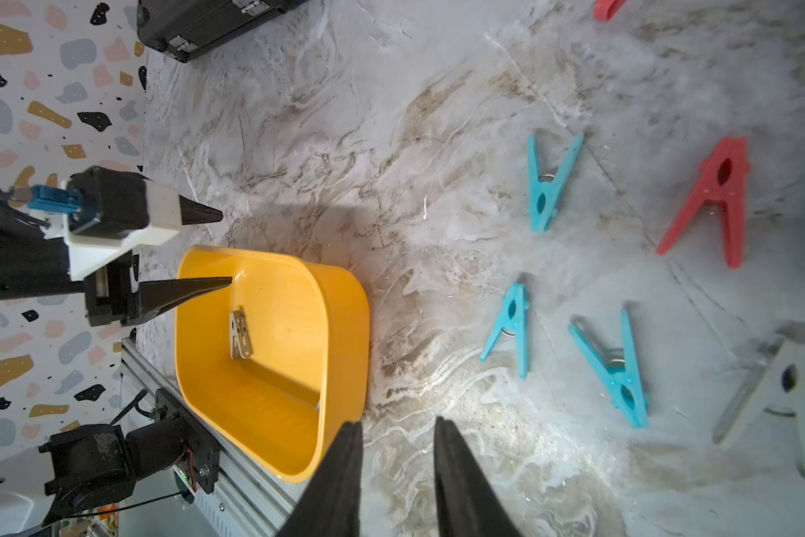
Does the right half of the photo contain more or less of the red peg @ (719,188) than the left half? more
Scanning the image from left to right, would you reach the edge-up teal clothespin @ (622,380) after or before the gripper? after
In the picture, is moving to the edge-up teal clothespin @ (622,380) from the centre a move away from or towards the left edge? away from
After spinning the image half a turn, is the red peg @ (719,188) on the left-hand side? yes
